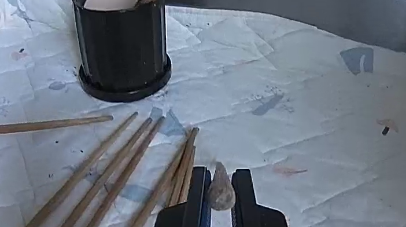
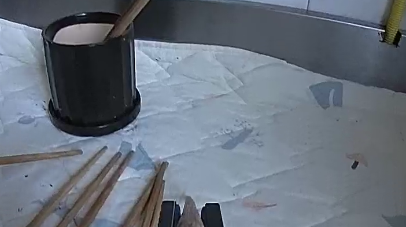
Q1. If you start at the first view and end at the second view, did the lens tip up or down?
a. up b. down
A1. a

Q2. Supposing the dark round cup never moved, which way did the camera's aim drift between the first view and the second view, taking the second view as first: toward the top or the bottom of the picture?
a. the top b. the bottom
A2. b

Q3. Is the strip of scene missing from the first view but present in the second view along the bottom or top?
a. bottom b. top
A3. b

